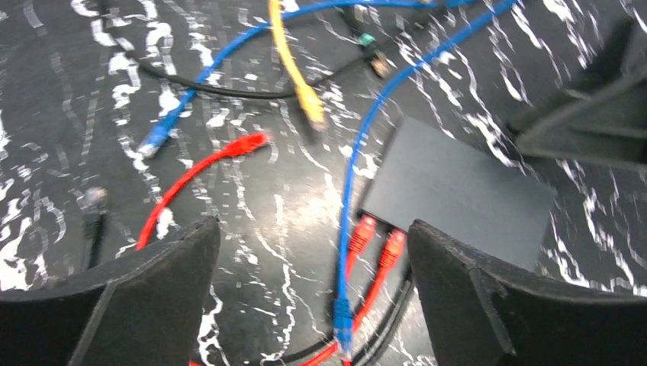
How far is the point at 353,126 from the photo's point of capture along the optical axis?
320 mm

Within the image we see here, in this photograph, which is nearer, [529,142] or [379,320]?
[529,142]

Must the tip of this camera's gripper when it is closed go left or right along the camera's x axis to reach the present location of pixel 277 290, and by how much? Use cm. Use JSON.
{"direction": "left", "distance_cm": 3.2}

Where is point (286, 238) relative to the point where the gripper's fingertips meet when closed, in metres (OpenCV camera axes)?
(-0.025, 0.028, 0.141)

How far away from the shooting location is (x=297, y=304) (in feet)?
0.918

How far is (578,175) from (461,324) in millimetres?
331

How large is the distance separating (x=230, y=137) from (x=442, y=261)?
0.787ft

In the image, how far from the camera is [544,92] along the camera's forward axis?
1.149 feet

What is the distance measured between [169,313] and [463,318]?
0.089 meters

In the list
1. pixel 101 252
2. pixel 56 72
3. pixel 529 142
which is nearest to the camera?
pixel 529 142

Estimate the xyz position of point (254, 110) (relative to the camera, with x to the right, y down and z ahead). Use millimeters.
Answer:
(-60, -71, 313)

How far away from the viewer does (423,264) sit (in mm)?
132

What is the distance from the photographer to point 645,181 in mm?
340

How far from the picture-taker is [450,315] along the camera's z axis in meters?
0.104

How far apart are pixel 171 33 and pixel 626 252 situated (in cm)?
49.7

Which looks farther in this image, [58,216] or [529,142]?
[58,216]

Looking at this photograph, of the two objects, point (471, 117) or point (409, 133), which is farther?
point (471, 117)

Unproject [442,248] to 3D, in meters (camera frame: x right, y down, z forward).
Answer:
(0.042, 0.021, 0.111)

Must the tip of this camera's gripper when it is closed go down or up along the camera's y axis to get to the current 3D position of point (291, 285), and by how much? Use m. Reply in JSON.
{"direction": "down", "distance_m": 0.067}

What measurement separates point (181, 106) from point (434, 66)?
0.256 m

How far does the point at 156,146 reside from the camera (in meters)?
0.288

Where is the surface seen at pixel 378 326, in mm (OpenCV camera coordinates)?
(53, 121, 283)

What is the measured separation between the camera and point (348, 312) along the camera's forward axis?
25.4 cm

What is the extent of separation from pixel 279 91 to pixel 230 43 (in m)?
0.070

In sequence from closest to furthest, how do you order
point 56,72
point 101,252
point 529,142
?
point 529,142
point 101,252
point 56,72

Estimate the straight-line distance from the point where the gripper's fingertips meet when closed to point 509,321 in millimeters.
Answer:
90

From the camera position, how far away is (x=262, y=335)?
0.272m
